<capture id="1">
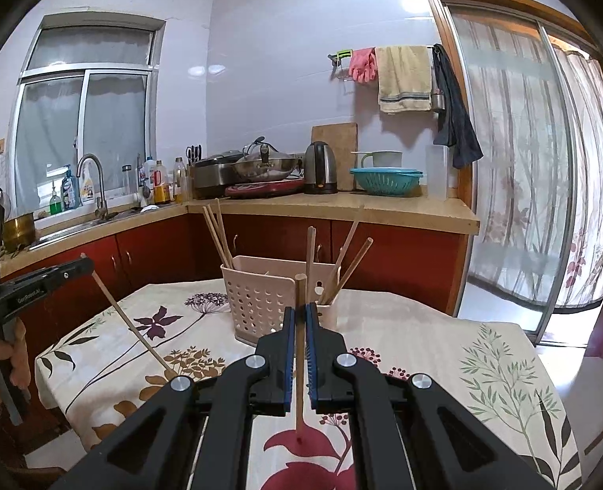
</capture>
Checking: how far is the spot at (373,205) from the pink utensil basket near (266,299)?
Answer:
45.6 cm
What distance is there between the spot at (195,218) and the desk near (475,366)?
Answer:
112.8 cm
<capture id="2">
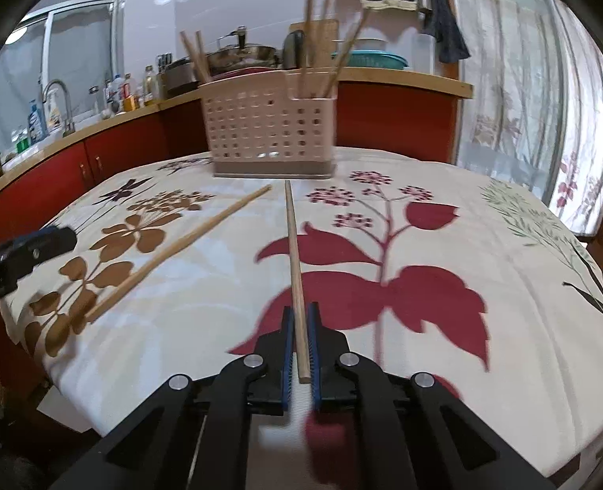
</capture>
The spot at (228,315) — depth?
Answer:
13.3 cm
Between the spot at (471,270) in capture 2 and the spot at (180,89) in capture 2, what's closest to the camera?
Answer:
The spot at (471,270) in capture 2
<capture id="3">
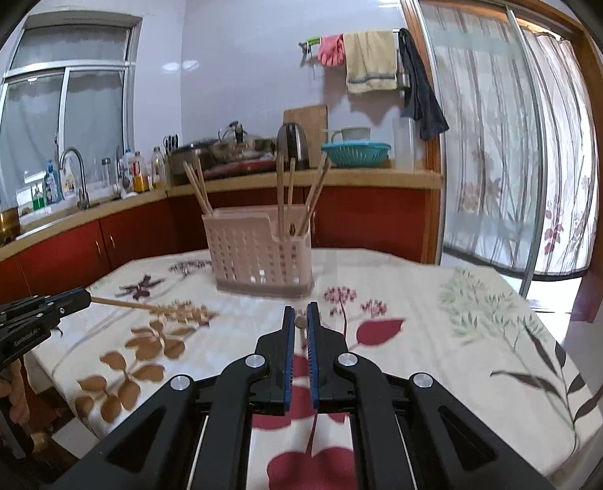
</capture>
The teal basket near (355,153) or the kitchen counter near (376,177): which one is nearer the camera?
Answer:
The kitchen counter
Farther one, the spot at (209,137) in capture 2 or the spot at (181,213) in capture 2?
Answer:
The spot at (209,137) in capture 2
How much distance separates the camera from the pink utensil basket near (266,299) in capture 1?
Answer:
35.3 cm
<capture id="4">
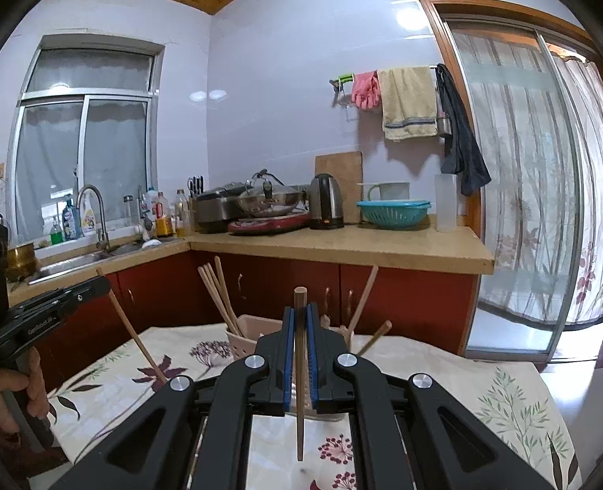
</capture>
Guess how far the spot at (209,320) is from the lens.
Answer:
108.8 cm
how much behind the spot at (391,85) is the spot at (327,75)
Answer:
23.3 cm
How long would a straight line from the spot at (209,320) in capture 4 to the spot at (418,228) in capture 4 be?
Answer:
103.0 cm
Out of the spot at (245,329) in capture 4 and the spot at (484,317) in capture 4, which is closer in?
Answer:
The spot at (245,329) in capture 4
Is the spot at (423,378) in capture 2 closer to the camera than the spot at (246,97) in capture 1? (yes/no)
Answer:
Yes
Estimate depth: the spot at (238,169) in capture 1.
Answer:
104.8 cm
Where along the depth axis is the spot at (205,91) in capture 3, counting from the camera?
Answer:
140.4 cm
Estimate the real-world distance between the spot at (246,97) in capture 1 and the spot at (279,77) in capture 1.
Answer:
29.0 cm
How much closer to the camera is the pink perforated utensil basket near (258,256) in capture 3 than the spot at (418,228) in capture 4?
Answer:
48.1 cm
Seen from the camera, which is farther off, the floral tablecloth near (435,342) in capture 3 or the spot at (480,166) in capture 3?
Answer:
The spot at (480,166) in capture 3
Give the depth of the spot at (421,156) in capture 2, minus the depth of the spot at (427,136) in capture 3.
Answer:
-33.5 cm
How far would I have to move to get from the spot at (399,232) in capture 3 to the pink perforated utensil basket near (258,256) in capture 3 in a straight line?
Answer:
43.5 cm
